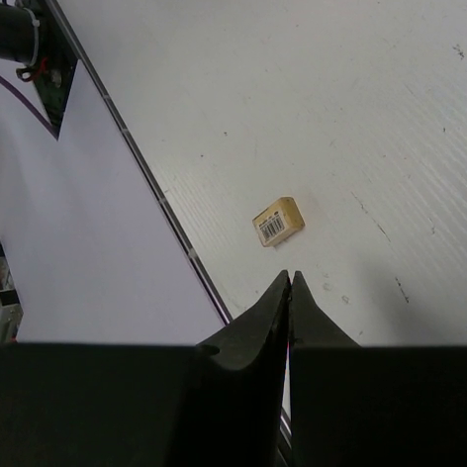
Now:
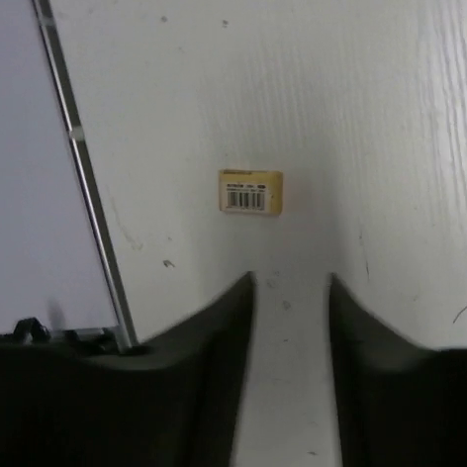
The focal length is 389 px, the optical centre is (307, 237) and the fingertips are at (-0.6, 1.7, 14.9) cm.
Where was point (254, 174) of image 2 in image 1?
[270, 208]
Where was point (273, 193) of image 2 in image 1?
[284, 212]
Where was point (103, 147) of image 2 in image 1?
[205, 252]
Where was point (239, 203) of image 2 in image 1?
[270, 233]
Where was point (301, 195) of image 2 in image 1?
[310, 203]
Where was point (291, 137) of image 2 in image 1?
[285, 170]
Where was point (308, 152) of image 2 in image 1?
[298, 172]
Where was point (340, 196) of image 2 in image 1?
[332, 186]
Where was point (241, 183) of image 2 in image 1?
[265, 219]
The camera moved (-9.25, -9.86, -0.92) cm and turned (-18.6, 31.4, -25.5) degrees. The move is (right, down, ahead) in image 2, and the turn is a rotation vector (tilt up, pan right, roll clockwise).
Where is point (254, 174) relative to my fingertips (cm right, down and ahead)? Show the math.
In image 1: (270, 208)
Lens distortion: small
With the camera's turn undone = (270, 208) rotated by (18.6, -31.4, 25.5) degrees = (64, -27)
Parallax in y = -27 - 174 = -201 px
Pixels from centre = -27 - 237 = -264 px
Depth = (focal length * move down - pixels from centre * move ahead) / parallax = (389 * (-9.86) - (-264) * (-0.92)) / (-201) = (-3835.54 - 242.88) / (-201) = -4078.42 / (-201) = 20.3 cm
Right of the camera = (x - centre x) * depth / focal length = (254 - 307) * 20.3 / 389 = -2.8 cm
Down from the camera = (y - centre y) * depth / focal length = (174 - 237) * 20.3 / 389 = -3.3 cm
From the fingertips = (right, down, depth) - fingertips = (-2.8, -3.3, 20.3) - (-0.6, 1.7, 14.9) = (-2.2, -5.0, 5.4) cm
Between the fingers? no
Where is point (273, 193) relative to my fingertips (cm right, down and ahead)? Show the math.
In image 1: (284, 212)
Lens distortion: small
With the camera's turn undone = (284, 212) rotated by (18.6, -31.4, 25.5) degrees = (83, -9)
Parallax in y = -9 - 193 = -202 px
Pixels from centre = -9 - 237 = -246 px
Depth = (focal length * move down - pixels from centre * move ahead) / parallax = (389 * (-9.86) - (-246) * (-0.92)) / (-202) = (-3835.54 - 226.32) / (-202) = -4061.86 / (-202) = 20.1 cm
Right of the camera = (x - centre x) * depth / focal length = (273 - 307) * 20.1 / 389 = -1.8 cm
Down from the camera = (y - centre y) * depth / focal length = (193 - 237) * 20.1 / 389 = -2.3 cm
From the fingertips = (right, down, depth) - fingertips = (-1.8, -2.3, 20.1) - (-0.6, 1.7, 14.9) = (-1.2, -4.0, 5.2) cm
Between the fingers? no
